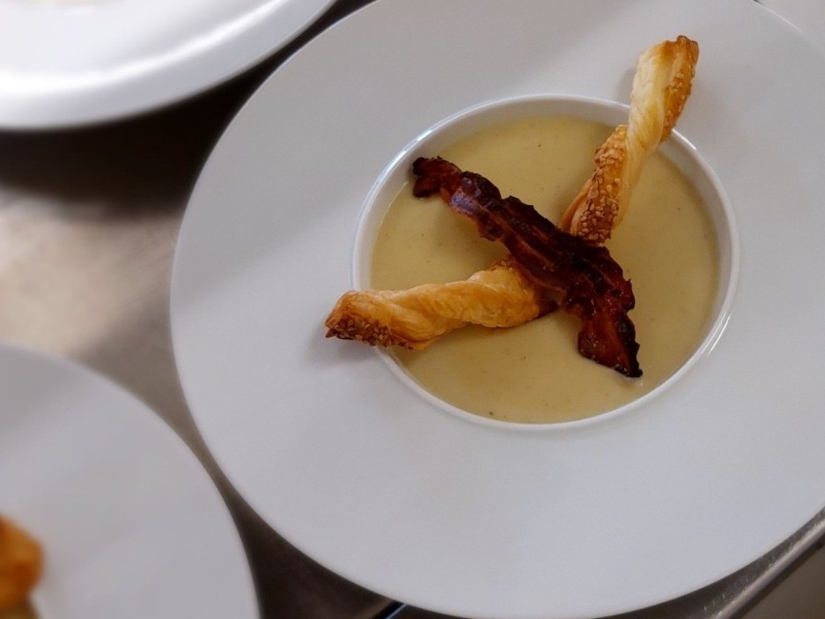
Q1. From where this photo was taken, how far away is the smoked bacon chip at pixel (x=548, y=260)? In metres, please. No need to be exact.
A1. Approximately 0.42 m.

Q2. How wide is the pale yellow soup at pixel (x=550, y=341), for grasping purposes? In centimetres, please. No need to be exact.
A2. Approximately 12 cm.

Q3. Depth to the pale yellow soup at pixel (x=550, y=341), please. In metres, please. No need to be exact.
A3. Approximately 0.43 m.

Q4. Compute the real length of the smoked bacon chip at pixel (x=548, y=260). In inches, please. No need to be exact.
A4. Approximately 4 in.

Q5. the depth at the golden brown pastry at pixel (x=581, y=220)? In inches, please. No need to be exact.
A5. Approximately 17 in.

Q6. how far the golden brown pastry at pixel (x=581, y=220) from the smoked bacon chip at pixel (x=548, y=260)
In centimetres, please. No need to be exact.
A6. Approximately 2 cm.

